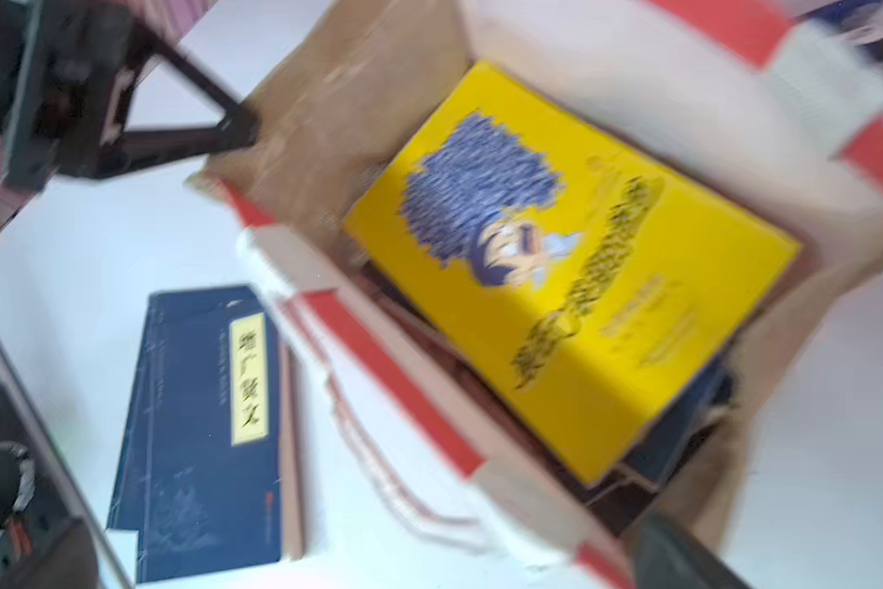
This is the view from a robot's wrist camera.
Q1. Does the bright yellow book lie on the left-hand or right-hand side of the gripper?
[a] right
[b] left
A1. [a]

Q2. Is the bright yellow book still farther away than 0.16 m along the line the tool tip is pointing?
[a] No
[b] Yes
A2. [b]

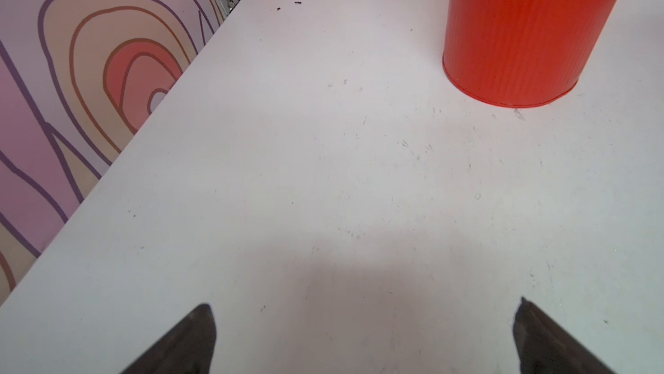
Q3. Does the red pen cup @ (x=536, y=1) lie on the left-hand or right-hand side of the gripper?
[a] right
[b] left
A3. [a]

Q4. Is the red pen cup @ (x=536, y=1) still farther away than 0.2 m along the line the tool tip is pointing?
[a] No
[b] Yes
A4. [a]

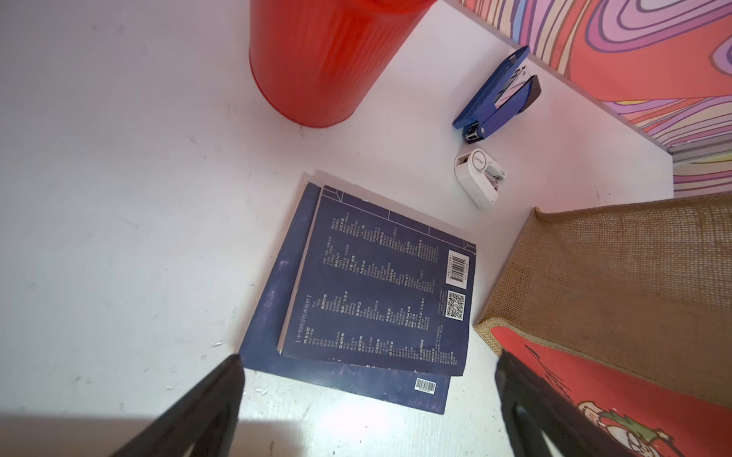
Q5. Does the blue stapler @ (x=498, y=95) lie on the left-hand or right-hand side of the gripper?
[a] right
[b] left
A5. [a]

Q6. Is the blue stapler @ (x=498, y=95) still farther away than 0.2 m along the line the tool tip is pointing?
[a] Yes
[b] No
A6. [a]

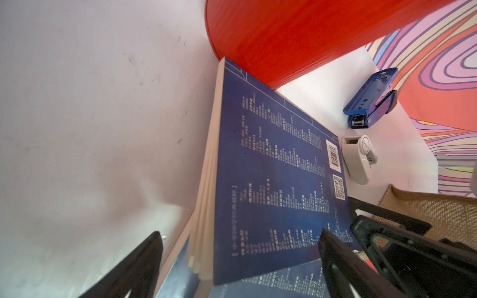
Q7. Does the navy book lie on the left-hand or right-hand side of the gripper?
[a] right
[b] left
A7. [a]

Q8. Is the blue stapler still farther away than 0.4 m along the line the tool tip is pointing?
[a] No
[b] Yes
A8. [a]

